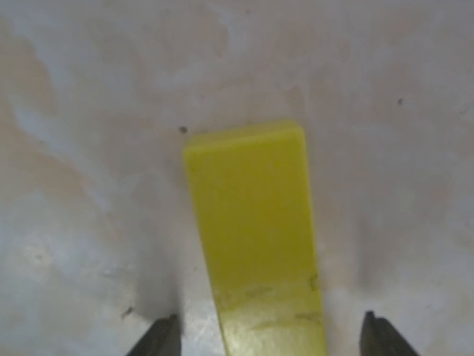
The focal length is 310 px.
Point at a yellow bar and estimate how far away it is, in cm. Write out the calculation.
Pixel: (253, 217)
Edge pixels: (209, 277), (317, 266)
Apparent span = √((317 - 209)² + (277 - 266)²) = 109 px
Actual span ≈ 2.8 cm
Distance = focal length × actual span / apparent span = 310 × 2.8 / 109 = 8.0 cm
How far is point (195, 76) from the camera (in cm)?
7.8
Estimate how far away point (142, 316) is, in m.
0.094
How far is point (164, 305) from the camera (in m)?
0.094
